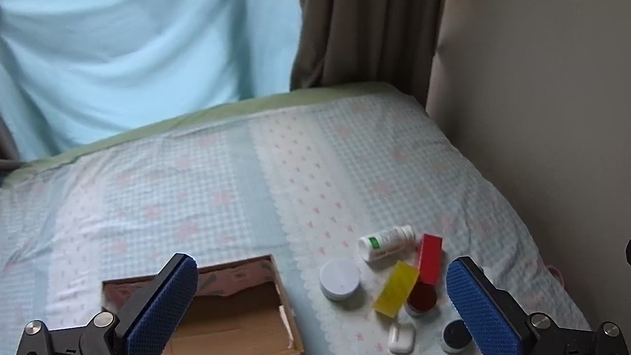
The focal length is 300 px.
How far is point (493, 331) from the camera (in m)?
0.070
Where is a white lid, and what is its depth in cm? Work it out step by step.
Position in the image: (340, 277)
Edge pixels: (319, 279), (359, 279)
Size in the image = 359 - 319 = 40 px
Actual size ~ 6.8 cm
Distance = focal length * actual size / size in the image = 300 * 6.8 / 40 = 51.0 cm
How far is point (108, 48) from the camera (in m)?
0.729
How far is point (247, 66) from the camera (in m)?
1.019
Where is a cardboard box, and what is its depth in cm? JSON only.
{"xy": [239, 327], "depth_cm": 44.5}
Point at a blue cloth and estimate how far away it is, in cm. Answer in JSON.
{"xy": [178, 15], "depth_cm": 77.1}
